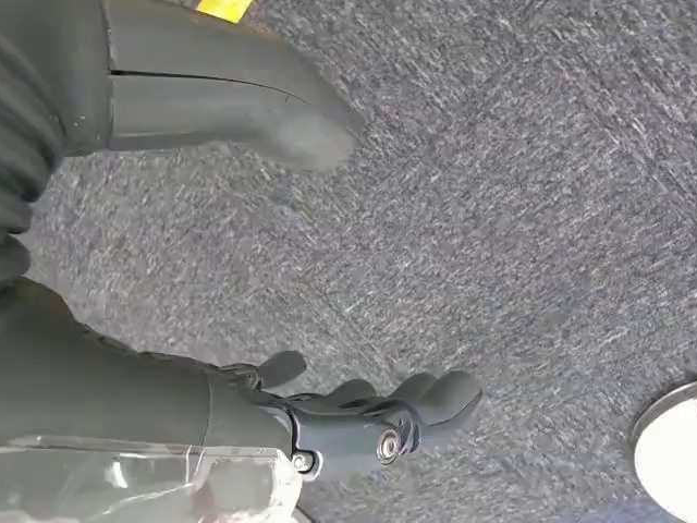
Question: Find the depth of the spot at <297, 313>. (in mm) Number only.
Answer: 972

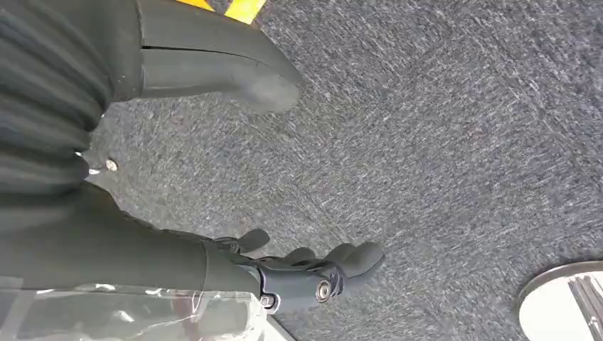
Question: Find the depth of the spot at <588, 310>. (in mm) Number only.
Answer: 700

